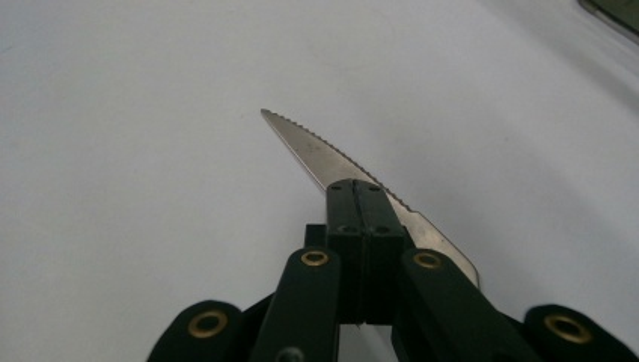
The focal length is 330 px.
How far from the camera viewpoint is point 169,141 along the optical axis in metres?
0.13

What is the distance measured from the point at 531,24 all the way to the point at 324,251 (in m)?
0.14

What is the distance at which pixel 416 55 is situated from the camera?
0.460 feet

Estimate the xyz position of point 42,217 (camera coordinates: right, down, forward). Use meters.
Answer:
(-0.101, 0.014, 0.119)

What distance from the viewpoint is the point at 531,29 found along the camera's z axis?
0.14 meters

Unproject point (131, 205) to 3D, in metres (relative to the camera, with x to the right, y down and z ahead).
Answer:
(-0.068, 0.009, 0.119)

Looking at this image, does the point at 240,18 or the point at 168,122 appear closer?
the point at 168,122

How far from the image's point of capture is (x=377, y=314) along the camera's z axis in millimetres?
76

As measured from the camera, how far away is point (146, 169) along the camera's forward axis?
0.12 meters

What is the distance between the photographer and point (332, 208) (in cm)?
8.4

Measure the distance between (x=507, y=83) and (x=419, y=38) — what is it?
4.1 cm

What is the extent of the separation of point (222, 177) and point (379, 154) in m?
0.06

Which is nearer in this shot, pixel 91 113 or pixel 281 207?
pixel 281 207

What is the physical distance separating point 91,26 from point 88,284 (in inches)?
5.04

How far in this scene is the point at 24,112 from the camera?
141 millimetres

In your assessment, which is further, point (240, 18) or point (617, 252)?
point (240, 18)

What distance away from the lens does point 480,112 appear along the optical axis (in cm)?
12.6

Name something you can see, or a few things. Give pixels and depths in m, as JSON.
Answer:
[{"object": "knife", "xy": [309, 148], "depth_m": 0.107}]
